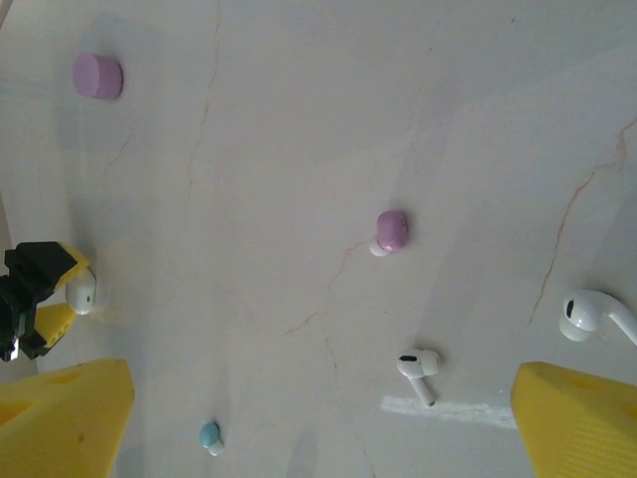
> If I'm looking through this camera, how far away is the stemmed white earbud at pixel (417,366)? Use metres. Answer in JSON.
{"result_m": 0.207}
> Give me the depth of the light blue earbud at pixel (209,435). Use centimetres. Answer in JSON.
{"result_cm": 34.0}
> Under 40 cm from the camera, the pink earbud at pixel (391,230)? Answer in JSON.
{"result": true}
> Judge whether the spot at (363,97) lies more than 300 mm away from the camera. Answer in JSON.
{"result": false}
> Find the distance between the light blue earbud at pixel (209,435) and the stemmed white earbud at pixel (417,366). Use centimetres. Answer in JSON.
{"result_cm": 22.4}
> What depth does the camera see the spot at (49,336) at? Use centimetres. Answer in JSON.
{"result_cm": 44.6}
